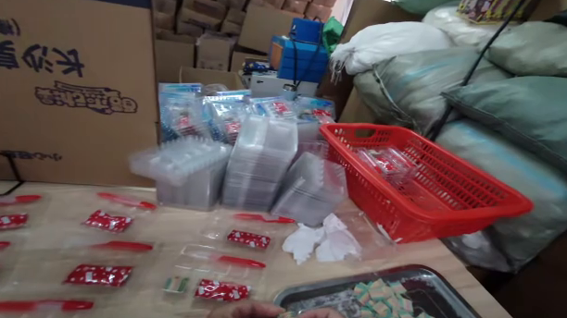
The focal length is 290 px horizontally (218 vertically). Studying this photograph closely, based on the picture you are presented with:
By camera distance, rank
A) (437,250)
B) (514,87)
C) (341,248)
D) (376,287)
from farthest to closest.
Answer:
(514,87) → (437,250) → (341,248) → (376,287)

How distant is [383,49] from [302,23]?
81.2 centimetres

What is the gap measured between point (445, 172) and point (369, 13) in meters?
1.024

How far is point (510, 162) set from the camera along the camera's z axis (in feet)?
2.278

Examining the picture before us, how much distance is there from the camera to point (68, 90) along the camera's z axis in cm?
46.6

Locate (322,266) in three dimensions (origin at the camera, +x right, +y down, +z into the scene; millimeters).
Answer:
(67, 243, 514)

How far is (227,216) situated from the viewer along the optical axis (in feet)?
1.984

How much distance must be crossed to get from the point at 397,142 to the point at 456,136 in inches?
6.46

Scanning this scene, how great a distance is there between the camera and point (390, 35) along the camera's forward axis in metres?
1.084

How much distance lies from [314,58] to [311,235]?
1.474 meters

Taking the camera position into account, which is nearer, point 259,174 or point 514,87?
point 259,174

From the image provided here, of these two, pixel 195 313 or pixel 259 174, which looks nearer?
pixel 195 313

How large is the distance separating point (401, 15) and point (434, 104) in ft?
2.342

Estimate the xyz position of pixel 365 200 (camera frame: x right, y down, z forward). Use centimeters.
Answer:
(18.3, 12.2, 65.0)

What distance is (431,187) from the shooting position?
0.809 metres

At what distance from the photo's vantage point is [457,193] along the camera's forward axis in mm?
733

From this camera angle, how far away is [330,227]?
59.0cm

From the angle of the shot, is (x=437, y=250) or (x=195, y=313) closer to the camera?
(x=195, y=313)

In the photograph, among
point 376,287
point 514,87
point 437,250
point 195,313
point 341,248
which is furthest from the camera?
point 514,87

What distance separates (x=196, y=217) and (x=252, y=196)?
11.8 cm

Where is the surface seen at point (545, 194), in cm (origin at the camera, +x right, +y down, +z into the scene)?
(57.1, 10.3, 61.5)

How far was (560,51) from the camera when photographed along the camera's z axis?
666mm

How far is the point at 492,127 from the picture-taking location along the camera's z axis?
2.448 ft
